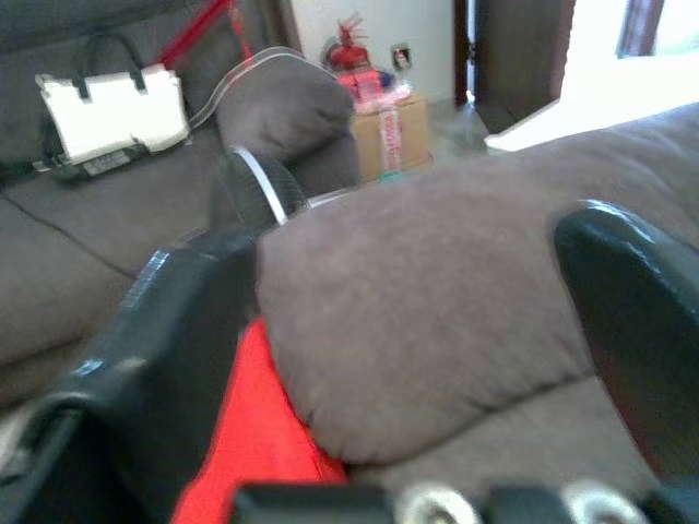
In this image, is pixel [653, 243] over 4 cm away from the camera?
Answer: yep
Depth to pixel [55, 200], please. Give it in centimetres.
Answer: 95.7 cm
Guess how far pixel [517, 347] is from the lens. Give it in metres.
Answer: 0.401 m
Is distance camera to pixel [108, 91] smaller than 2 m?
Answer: yep
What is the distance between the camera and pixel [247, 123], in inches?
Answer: 35.6 in
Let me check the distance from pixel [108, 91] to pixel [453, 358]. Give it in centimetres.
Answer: 108.3 cm
